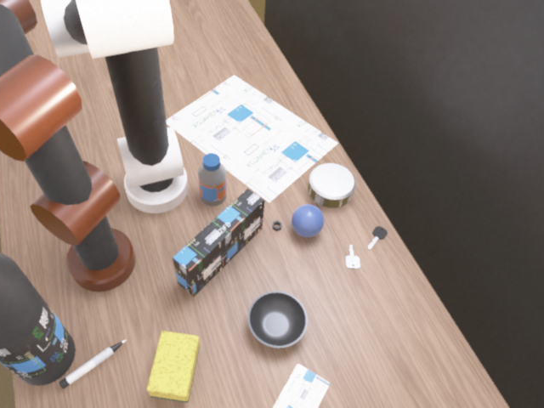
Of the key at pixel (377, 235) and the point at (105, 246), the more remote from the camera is the key at pixel (377, 235).
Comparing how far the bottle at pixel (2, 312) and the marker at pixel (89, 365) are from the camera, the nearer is the bottle.
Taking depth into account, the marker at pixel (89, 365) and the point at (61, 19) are 50 centimetres apart.
